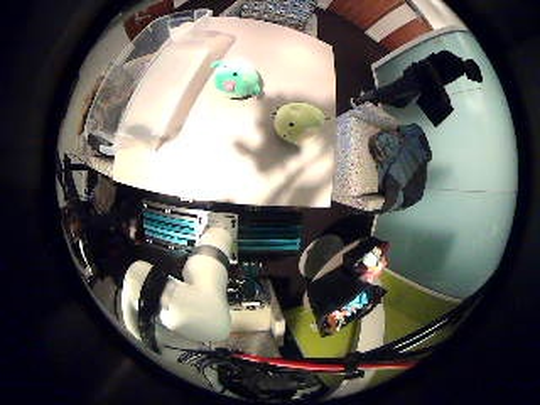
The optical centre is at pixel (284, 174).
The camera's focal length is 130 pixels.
The teal plush toy located at x=238, y=80 has a depth from the camera of 264 mm.
The camera sees the white table located at x=226, y=159 at a depth of 336 mm.
Of the yellow-green plush toy located at x=296, y=120 and the grey speckled seat located at x=361, y=159, the one in front from the camera's view is the yellow-green plush toy.
